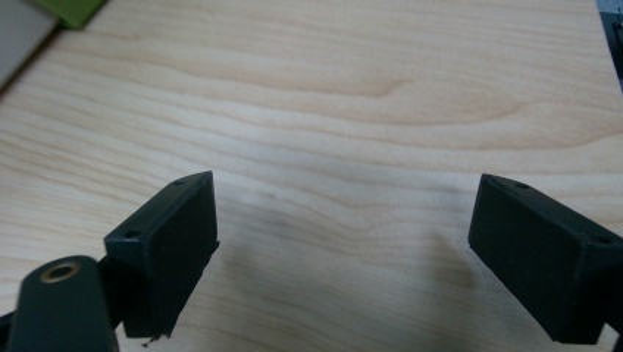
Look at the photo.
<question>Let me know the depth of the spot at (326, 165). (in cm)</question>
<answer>12.3</answer>
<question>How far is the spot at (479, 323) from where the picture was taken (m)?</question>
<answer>0.094</answer>
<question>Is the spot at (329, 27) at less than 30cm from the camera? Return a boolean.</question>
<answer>True</answer>
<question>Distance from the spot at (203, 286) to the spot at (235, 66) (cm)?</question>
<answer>10.0</answer>
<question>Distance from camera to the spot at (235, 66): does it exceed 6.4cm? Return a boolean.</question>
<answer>True</answer>
